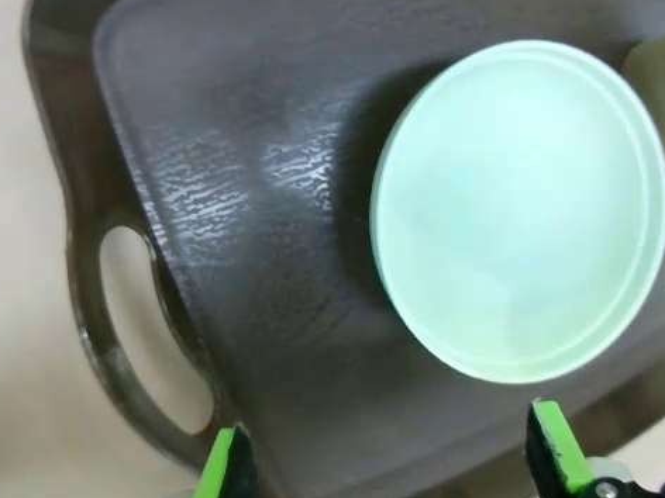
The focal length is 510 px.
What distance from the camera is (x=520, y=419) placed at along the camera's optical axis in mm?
243

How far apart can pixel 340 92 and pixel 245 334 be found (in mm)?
99

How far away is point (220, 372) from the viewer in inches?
7.67

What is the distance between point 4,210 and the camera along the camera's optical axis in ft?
0.52

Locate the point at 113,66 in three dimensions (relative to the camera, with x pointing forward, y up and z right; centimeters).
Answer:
(16.1, 6.4, -7.7)

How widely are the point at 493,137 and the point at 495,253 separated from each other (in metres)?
0.05

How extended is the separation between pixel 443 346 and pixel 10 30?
204 millimetres

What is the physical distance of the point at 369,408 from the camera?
21.8cm

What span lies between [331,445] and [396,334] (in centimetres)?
5.8

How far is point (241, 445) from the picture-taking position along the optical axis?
12.2 cm

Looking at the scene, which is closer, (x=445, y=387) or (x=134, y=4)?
(x=134, y=4)

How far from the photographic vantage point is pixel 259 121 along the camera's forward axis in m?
0.18

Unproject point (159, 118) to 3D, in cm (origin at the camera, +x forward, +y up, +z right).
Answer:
(16.9, 4.6, -6.1)

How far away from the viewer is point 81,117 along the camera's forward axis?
159 mm

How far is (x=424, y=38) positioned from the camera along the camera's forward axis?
0.19 m

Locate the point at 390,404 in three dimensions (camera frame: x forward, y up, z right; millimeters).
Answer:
(220, -69, 26)

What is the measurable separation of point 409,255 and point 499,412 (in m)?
0.11

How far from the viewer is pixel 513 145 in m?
0.20

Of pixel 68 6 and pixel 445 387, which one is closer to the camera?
pixel 68 6

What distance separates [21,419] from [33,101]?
0.410ft
